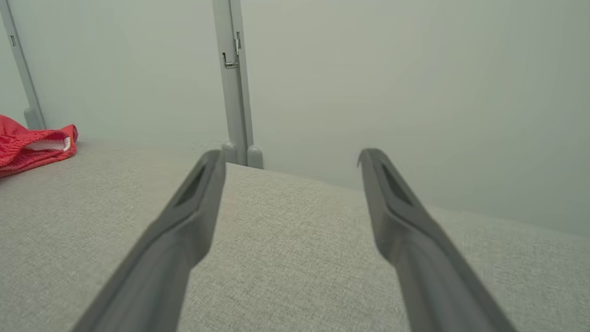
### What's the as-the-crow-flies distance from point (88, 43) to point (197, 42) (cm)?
40.7cm

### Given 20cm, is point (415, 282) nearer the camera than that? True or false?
true

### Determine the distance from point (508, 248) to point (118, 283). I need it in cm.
28.9cm

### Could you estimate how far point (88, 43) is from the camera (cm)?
90.3cm

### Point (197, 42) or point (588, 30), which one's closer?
point (588, 30)

